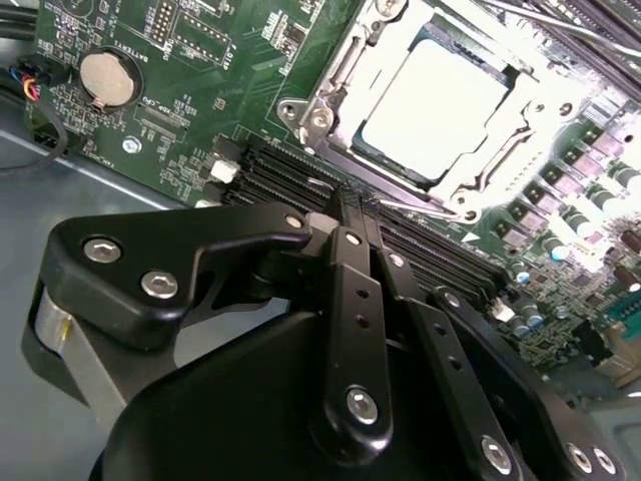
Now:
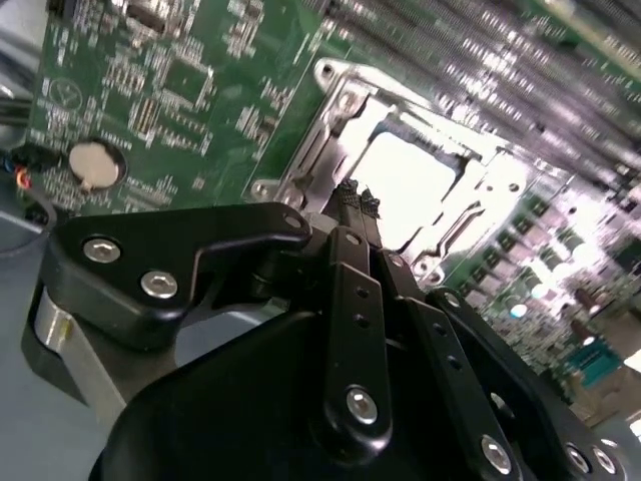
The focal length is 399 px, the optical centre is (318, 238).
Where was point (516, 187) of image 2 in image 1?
[569, 109]
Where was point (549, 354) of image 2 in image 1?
[587, 305]
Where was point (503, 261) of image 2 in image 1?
[547, 196]
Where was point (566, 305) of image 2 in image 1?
[611, 249]
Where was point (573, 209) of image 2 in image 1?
[629, 137]
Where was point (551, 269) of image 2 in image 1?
[600, 205]
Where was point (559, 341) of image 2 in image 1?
[599, 290]
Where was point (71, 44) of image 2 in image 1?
out of view
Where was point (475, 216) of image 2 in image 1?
[520, 143]
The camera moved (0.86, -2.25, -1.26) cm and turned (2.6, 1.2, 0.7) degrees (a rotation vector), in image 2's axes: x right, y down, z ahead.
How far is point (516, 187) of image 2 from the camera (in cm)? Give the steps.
In image 1: (569, 109)
Lens distortion: small
Corrected for the turn = (569, 109) rotated by (-2.6, -1.2, -0.7) degrees = (553, 127)
Shift in y = 127 - 187 = -60 px
Pixels from centre = 127 - 238 = -111 px
Depth = (focal length × move down - pixels from centre × move ahead) / shift = (399 × (-2.25) - (-111) × (-1.26)) / (-60) = (-897.75 - 139.86) / (-60) = -1037.61 / (-60) = 17.3 cm
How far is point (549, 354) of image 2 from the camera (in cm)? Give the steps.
In image 1: (587, 305)
Lens distortion: small
Corrected for the turn = (587, 305) rotated by (-2.6, -1.2, -0.7) degrees = (578, 319)
Shift in y = 319 - 354 = -35 px
Pixels from centre = 319 - 238 = 81 px
Depth = (focal length × move down - pixels from centre × move ahead) / shift = (399 × (-2.25) - 81 × (-1.26)) / (-35) = (-897.75 - (-102.06)) / (-35) = -795.69 / (-35) = 22.7 cm
